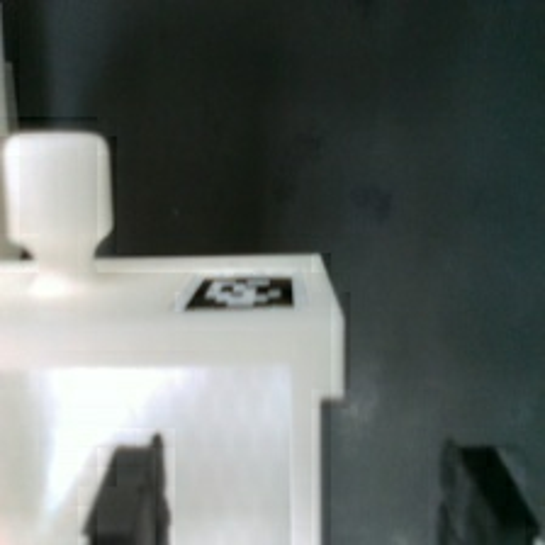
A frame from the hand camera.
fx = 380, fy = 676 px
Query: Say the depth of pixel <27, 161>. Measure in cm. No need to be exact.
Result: 7 centimeters
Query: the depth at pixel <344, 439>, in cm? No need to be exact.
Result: 16 centimeters
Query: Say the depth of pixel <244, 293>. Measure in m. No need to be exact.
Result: 0.08 meters
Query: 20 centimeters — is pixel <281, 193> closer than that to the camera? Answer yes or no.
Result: yes
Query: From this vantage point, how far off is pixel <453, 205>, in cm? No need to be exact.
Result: 14 centimeters
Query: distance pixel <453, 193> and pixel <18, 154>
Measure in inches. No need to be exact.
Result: 5 inches
